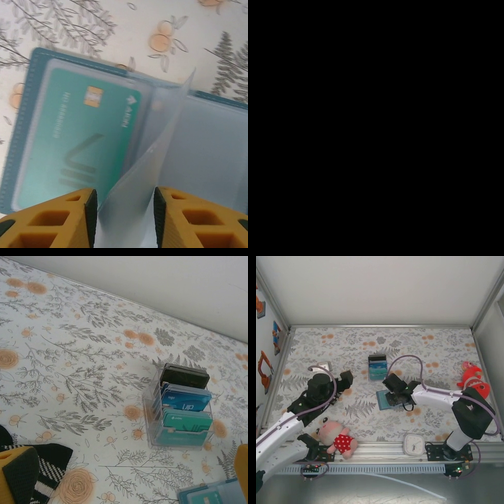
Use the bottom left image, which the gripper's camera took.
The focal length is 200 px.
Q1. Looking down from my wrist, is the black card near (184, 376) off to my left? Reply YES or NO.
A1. NO

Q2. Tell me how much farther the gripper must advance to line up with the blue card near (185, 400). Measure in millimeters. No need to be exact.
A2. 223 mm

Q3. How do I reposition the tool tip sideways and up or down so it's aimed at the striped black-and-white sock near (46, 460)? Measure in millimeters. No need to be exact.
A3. left: 108 mm, then down: 124 mm

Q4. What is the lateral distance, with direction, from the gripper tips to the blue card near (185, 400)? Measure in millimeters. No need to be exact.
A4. right: 86 mm

